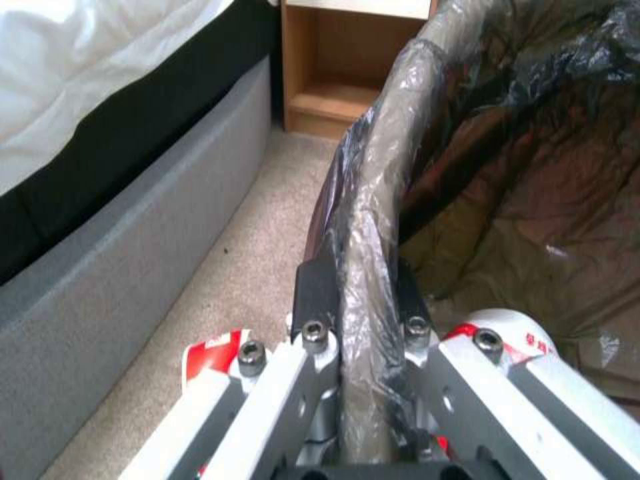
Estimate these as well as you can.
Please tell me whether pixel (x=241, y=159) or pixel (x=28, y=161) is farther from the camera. It's pixel (x=241, y=159).
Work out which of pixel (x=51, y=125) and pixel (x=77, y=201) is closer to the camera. It looks like pixel (x=51, y=125) is nearer.
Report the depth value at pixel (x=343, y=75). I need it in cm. The depth is 115.9 cm.
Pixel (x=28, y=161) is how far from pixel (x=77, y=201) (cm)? Somewhere around 8.2 cm.
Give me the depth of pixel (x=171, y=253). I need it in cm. It's 49.8 cm away.
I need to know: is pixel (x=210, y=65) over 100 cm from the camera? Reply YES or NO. NO.
